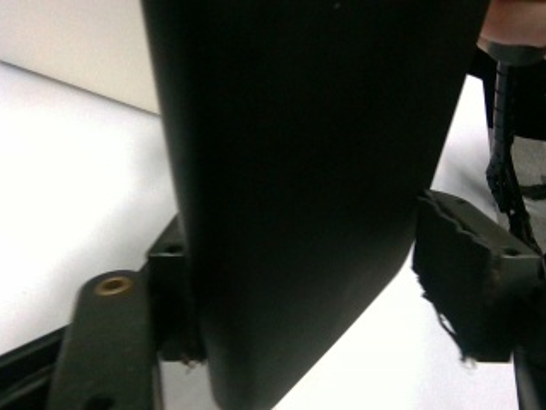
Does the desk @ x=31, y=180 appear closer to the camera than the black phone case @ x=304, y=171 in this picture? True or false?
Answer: false
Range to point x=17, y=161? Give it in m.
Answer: 0.236 meters
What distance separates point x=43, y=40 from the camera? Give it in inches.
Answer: 10.0 inches
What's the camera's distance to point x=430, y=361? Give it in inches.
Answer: 7.7 inches
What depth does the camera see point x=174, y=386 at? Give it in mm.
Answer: 171 millimeters
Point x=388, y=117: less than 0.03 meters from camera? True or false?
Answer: false
